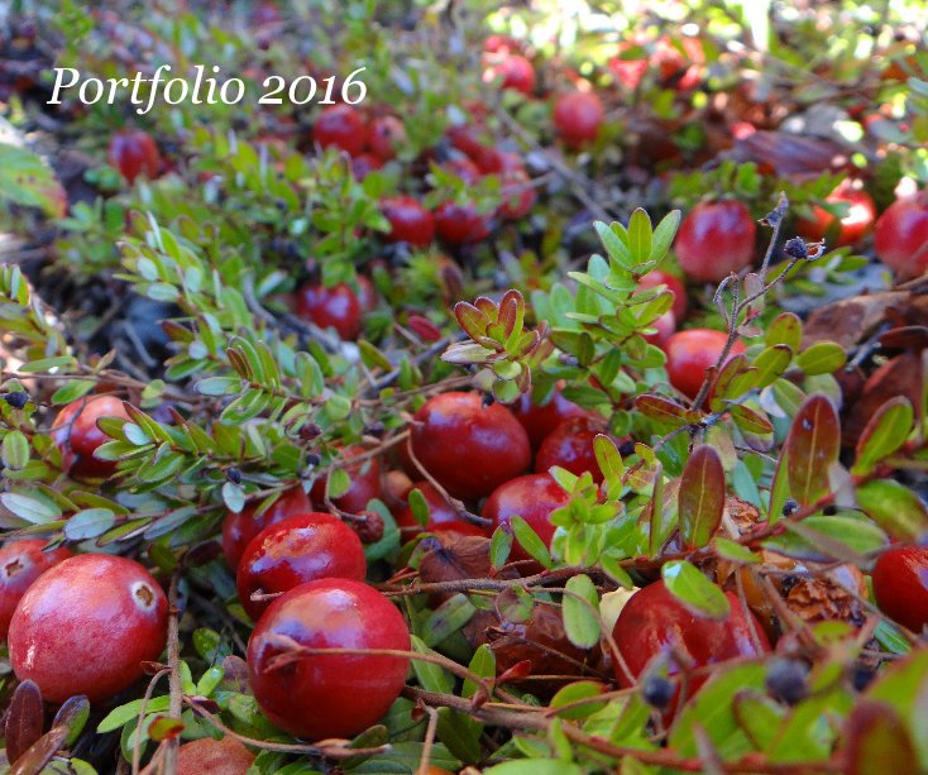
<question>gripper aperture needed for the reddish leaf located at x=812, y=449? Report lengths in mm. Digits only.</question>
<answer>5</answer>
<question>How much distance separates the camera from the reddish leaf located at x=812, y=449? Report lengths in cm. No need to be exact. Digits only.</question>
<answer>10</answer>
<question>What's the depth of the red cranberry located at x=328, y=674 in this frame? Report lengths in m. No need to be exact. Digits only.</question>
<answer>0.11</answer>
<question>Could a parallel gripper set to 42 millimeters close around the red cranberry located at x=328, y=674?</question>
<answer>Yes</answer>
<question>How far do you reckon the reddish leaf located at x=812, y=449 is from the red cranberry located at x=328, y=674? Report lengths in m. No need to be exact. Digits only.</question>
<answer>0.06</answer>
